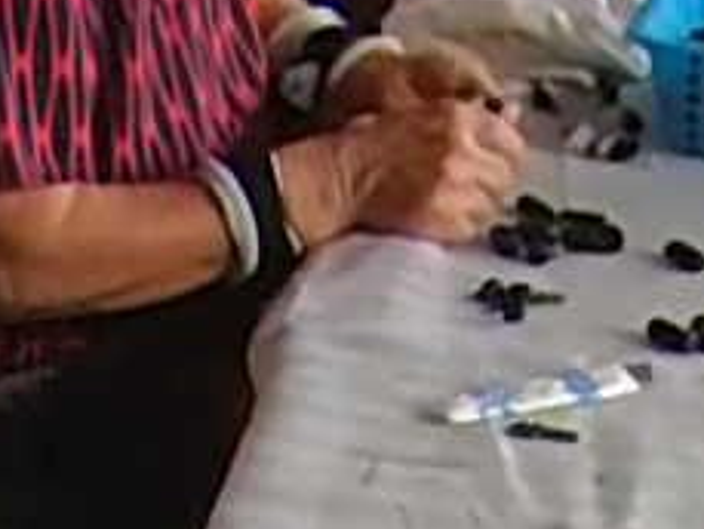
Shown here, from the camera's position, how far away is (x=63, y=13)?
99.3 cm

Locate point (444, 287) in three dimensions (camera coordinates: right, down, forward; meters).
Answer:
(0.049, 0.012, 0.975)

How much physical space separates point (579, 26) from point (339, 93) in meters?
0.243

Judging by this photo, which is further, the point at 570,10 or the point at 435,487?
the point at 570,10

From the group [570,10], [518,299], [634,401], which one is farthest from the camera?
[570,10]

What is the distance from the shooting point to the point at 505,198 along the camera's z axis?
111.2 cm

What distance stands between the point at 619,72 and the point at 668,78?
180mm

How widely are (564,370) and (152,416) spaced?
323 millimetres

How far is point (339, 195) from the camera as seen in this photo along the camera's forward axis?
3.463 ft

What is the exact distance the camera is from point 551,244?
105.0 centimetres

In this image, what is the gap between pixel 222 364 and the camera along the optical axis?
108.0 centimetres

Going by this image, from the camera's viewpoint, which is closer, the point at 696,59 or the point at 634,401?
the point at 634,401

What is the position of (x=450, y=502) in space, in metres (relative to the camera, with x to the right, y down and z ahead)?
(0.040, 0.098, 0.753)

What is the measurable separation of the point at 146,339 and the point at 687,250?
0.313m

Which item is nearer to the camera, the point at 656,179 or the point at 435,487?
the point at 435,487

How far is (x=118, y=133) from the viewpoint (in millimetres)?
1030

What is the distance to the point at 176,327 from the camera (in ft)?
3.483

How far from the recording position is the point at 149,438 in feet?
3.605

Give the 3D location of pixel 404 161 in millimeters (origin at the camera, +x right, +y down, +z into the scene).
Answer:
(30, -60, 1062)

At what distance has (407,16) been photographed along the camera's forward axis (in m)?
1.479

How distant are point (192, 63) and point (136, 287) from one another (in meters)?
0.138

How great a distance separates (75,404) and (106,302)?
0.259ft

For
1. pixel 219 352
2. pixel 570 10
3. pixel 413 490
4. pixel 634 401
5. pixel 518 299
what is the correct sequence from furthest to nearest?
pixel 570 10 → pixel 219 352 → pixel 518 299 → pixel 634 401 → pixel 413 490
